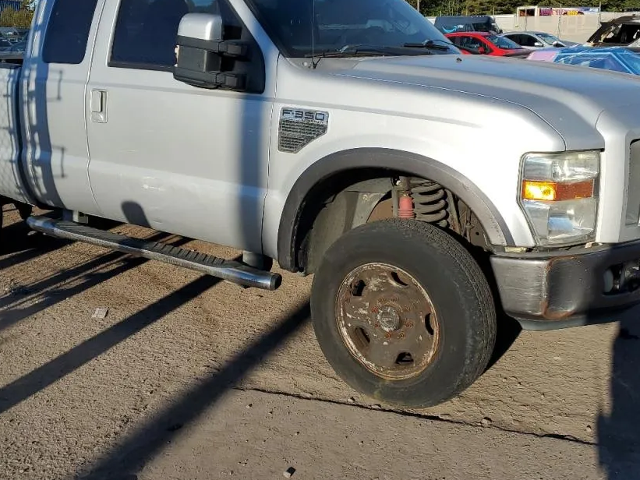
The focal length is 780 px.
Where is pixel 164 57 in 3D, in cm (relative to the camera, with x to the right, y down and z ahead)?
(-86, -101, 427)

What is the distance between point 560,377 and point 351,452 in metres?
1.36

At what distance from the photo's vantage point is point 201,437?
11.5 ft

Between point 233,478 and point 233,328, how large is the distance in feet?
5.34

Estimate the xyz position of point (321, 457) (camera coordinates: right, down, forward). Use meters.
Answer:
(0.00, 0.91, 3.37)

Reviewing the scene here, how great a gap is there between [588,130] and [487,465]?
1.43 m

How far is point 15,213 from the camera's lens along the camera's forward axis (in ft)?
24.3

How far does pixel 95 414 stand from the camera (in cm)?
368

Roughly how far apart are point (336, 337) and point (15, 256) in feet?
11.0

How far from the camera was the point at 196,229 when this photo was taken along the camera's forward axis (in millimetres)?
4353

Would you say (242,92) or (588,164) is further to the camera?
(242,92)

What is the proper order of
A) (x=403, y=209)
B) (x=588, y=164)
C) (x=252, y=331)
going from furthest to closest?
(x=252, y=331) > (x=403, y=209) > (x=588, y=164)

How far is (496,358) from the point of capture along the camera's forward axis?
4.36 metres

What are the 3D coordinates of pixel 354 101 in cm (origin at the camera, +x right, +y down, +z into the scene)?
(15, -63, 352)

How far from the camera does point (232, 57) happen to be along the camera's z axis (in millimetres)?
3788

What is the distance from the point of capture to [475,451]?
3.42 m

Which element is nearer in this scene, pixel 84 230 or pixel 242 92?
pixel 242 92

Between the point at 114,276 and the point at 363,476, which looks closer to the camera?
the point at 363,476

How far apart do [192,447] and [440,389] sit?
3.65 ft

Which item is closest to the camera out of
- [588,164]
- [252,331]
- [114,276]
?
[588,164]

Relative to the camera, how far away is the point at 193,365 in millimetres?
4234

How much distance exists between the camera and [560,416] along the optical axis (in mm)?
3745

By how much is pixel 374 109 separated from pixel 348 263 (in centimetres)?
72
